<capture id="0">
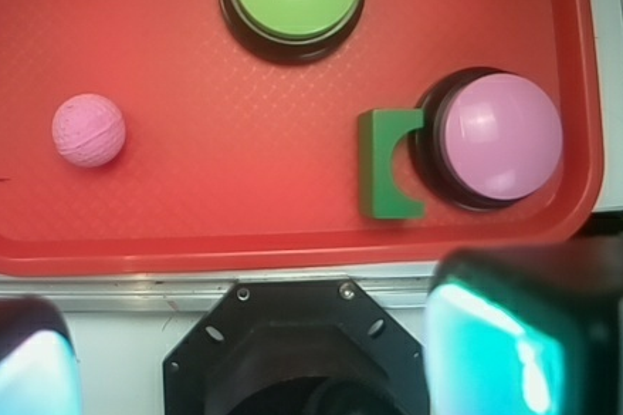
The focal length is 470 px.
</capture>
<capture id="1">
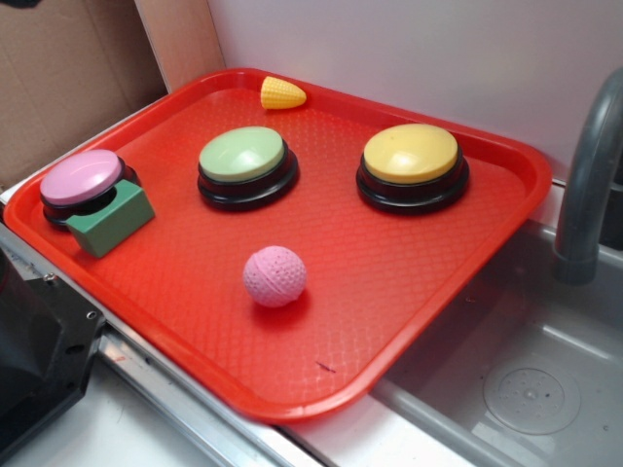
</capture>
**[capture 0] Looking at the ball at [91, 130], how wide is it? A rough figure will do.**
4 cm.

